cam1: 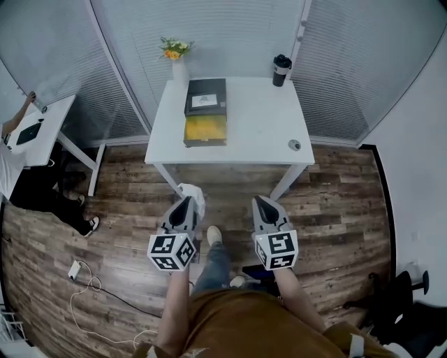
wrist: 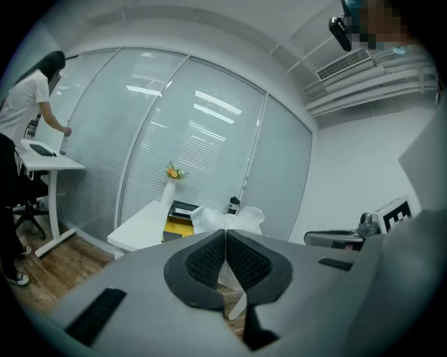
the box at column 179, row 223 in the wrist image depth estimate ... 0.534m
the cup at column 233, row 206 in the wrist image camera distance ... 0.931m
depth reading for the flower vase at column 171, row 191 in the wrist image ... 0.732m
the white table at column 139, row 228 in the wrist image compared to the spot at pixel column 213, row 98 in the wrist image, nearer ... the white table at column 139, row 228 in the wrist image
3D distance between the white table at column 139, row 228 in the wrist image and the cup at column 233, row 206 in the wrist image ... 0.726m
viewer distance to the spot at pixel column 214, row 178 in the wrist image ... 0.982m
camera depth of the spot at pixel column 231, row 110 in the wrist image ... 1.014m
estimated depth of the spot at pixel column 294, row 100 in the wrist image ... 1.362m
